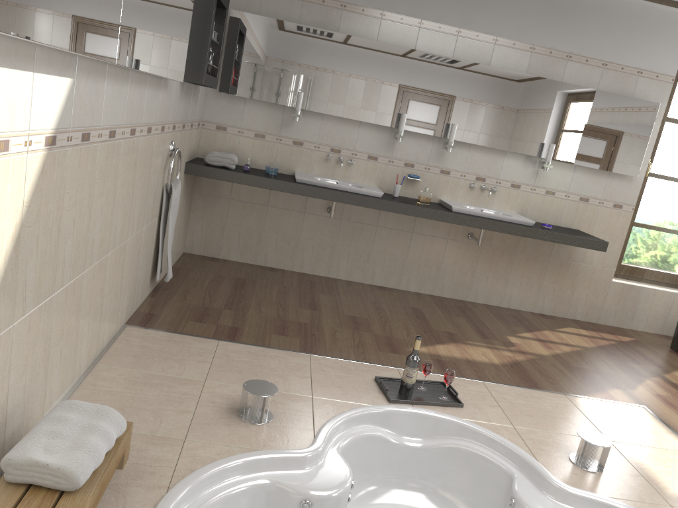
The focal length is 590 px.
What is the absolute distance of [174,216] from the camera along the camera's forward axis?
3.68 meters

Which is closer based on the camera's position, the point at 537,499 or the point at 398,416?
the point at 537,499

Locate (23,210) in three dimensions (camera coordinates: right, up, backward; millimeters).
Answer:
(-891, 123, -1659)

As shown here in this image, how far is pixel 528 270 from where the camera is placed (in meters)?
5.02

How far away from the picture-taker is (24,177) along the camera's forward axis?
1629 mm

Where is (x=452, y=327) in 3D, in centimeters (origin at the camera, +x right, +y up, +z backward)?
(82, -53, -423)

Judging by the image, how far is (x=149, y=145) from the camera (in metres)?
3.00

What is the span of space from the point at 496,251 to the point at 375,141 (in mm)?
1382

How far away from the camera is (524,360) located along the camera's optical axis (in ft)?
12.6

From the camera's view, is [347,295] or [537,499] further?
[347,295]

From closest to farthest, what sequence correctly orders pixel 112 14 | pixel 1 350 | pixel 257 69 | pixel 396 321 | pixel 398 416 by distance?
pixel 1 350
pixel 112 14
pixel 398 416
pixel 396 321
pixel 257 69

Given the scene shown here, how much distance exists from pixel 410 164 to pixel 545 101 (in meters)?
1.16

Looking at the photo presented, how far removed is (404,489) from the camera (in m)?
2.78

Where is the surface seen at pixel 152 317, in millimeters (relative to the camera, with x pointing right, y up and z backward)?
(-1049, -360, -3305)

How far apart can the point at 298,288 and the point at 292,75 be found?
5.28 feet

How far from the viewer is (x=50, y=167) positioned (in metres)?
1.79

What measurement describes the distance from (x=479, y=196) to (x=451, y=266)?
0.63 m

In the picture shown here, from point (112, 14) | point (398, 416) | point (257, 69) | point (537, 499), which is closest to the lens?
point (112, 14)

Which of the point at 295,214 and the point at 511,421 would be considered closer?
the point at 511,421

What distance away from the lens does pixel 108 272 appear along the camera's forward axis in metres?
2.65

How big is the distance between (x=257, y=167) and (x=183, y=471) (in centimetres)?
300

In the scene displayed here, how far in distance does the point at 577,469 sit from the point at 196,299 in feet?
7.74

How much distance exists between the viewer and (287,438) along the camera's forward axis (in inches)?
92.8
